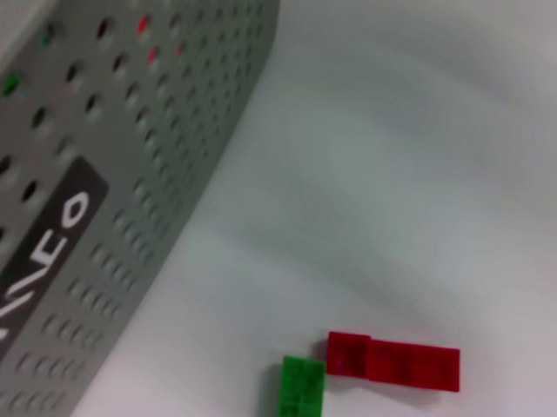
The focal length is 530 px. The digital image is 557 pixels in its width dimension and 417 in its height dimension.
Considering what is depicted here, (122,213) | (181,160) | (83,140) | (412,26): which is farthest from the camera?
(412,26)

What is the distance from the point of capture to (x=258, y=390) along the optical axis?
20.1cm

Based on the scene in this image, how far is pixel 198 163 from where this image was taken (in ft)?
0.61

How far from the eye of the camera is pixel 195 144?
0.17 meters

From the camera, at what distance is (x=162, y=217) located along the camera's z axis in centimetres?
17.2

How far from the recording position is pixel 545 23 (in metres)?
0.26

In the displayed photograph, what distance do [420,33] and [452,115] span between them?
1.76 inches

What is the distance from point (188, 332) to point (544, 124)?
0.18m

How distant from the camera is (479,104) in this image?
0.799ft

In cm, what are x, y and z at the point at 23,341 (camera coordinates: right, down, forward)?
(-5.6, 2.9, 12.0)

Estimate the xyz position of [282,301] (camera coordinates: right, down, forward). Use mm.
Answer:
(4, 36, 212)

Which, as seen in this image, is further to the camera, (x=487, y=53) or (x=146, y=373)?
(x=487, y=53)

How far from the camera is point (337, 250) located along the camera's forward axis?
0.22 m

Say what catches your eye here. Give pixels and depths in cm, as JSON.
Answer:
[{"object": "bin wall", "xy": [131, 130], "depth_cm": 12.4}]

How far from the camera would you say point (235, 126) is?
0.22 meters

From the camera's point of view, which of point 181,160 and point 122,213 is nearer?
point 122,213

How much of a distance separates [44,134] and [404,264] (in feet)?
0.53

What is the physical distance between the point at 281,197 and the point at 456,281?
0.08 metres
